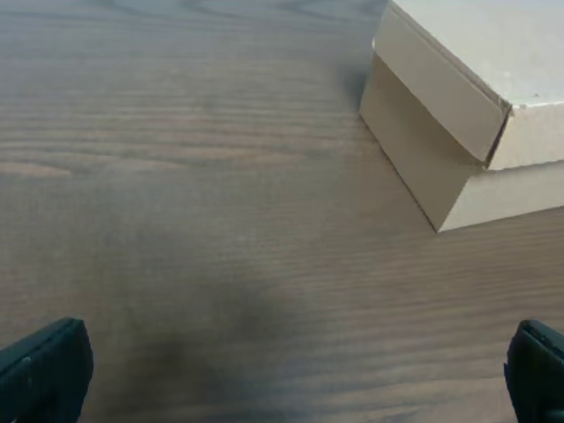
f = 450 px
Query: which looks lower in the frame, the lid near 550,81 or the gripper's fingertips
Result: The gripper's fingertips are lower in the frame.
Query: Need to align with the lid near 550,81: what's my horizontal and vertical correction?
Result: Move the gripper 5.6 inches right and 0.5 inches up.
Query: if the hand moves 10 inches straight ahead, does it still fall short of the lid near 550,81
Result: No.
